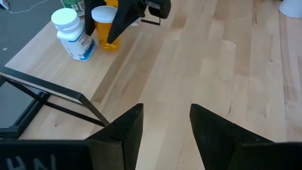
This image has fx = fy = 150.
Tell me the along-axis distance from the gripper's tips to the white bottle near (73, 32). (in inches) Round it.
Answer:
7
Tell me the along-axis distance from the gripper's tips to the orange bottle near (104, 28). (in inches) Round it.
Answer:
7
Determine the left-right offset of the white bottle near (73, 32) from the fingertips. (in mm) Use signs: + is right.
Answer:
-142
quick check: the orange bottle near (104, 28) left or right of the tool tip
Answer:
left
